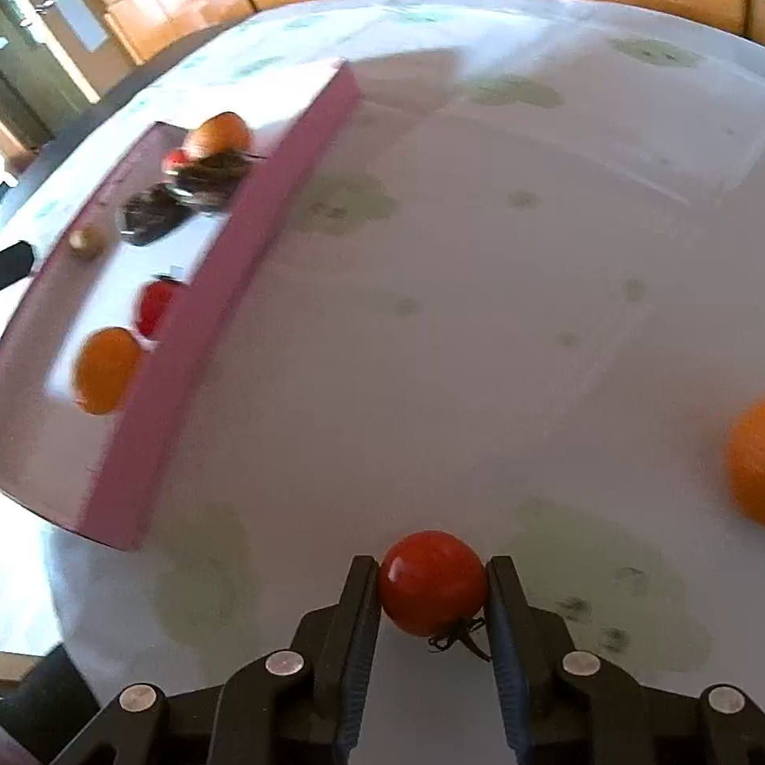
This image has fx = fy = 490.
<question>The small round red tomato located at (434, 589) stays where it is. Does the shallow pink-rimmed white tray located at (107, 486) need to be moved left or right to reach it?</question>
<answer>Right</answer>
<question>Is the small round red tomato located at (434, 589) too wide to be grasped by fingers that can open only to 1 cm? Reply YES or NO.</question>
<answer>YES</answer>
